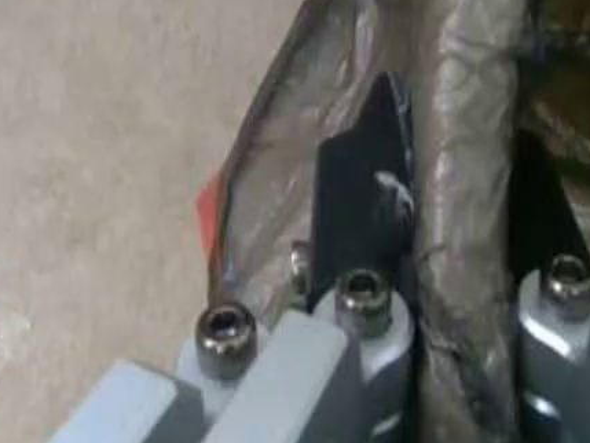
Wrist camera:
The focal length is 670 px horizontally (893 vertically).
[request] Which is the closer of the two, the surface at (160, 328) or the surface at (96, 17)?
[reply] surface at (160, 328)
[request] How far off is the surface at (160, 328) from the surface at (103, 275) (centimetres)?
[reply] 4.6
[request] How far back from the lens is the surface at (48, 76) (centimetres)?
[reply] 48.0
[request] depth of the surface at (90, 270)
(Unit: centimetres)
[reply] 43.6
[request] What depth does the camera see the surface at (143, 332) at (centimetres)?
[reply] 42.2
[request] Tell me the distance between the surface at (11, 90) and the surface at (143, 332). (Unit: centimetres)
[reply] 16.7
